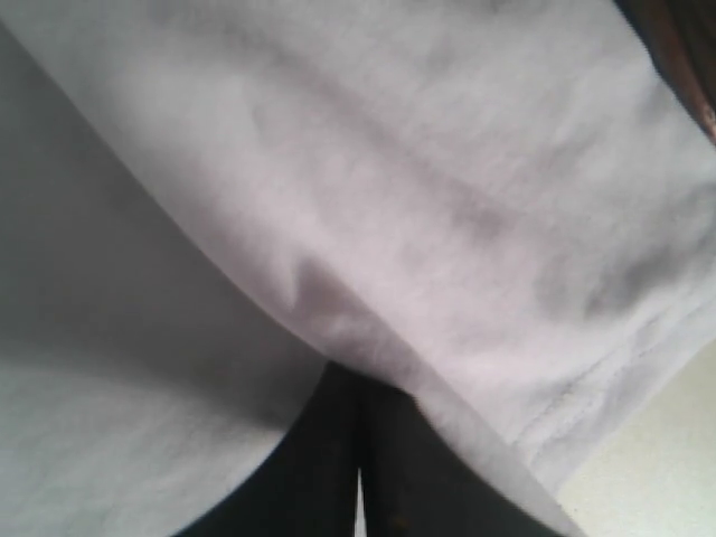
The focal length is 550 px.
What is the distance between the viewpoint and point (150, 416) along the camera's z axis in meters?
0.108

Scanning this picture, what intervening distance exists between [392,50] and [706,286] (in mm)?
100

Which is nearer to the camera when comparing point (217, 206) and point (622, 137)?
point (217, 206)

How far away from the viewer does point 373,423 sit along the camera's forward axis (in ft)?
0.295

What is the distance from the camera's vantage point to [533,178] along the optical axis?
126 millimetres

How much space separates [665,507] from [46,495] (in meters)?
0.154

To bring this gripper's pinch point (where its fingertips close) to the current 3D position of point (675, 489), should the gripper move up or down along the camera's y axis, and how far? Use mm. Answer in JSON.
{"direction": "down", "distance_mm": 34}

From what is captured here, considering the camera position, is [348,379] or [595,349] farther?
[595,349]

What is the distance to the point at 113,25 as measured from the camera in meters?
0.095

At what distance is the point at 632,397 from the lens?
14.3 centimetres

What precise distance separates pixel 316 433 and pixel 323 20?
76mm

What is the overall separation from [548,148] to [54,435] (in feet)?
0.388

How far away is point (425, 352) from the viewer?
12.1cm

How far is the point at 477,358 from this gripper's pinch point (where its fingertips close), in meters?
0.027

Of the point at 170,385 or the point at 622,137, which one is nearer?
the point at 170,385

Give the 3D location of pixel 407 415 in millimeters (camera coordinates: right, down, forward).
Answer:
(8, 28, 91)

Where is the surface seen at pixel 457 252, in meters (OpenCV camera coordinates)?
(0.022, 0.001, 0.120)

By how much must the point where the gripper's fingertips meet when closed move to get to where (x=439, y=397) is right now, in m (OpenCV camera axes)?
(0.017, 0.000, 0.001)

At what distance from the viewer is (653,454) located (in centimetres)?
15.0

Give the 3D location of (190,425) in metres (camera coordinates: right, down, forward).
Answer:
(-0.033, 0.036, 0.110)

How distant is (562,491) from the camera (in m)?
0.143

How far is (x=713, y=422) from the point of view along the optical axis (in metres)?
0.155

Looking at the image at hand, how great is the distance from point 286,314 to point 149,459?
0.039 meters

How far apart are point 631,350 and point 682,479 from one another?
45 mm

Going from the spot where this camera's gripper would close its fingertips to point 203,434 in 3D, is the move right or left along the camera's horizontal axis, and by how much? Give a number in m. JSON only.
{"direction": "left", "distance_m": 0.032}
